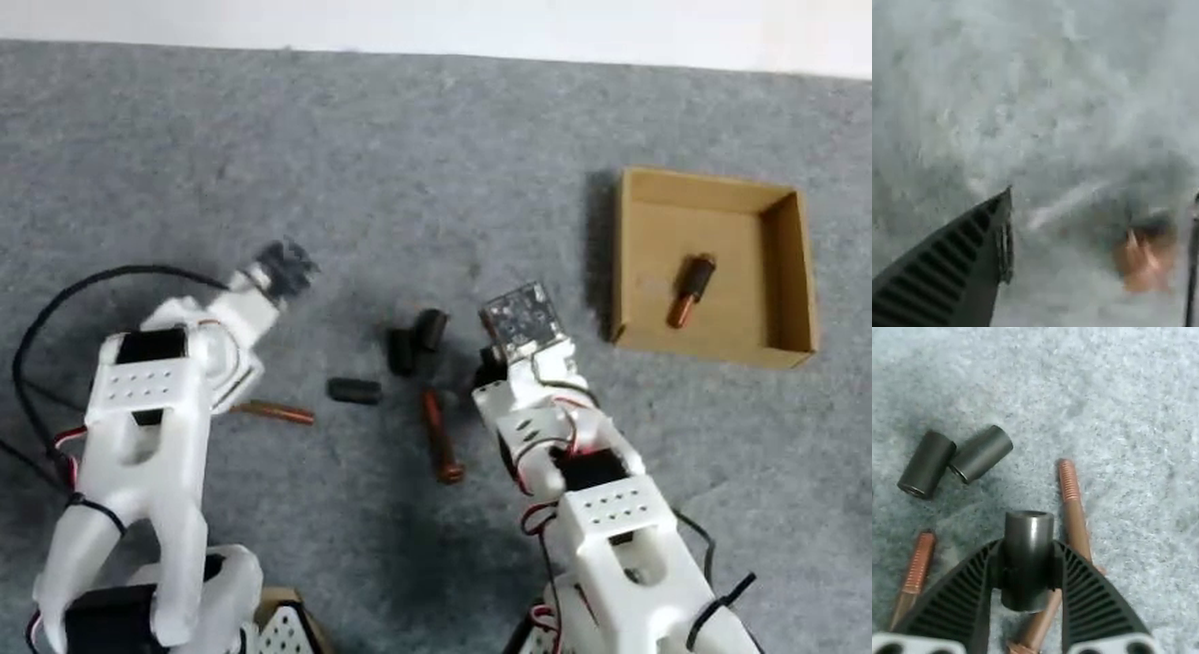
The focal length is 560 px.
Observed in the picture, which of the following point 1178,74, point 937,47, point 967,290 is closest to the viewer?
point 967,290

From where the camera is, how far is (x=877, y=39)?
0.181 metres

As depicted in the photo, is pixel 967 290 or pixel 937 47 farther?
pixel 937 47

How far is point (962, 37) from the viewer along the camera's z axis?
17.1 cm

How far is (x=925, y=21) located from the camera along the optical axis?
0.569 feet

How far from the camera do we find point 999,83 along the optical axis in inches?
6.70

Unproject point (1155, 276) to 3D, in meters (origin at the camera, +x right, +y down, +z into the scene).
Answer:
(0.035, 0.033, 0.166)

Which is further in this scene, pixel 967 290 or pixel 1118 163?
pixel 1118 163

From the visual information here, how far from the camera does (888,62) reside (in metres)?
0.181

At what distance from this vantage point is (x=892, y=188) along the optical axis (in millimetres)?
192

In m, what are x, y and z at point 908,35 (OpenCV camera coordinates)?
(-0.041, -0.041, 0.177)

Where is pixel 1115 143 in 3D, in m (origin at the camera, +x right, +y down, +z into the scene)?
(0.024, -0.006, 0.163)

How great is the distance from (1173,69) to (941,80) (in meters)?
0.072

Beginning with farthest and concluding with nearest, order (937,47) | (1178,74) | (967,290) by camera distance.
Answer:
(937,47) → (1178,74) → (967,290)

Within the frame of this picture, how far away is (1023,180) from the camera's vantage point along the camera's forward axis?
176mm

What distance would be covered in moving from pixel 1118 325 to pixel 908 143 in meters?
0.089

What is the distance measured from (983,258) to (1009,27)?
7.8cm

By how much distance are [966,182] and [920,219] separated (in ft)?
0.075

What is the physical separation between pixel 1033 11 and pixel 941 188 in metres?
0.066

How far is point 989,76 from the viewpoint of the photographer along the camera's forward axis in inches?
6.73

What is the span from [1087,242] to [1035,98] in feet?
0.155

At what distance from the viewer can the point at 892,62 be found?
0.594 ft
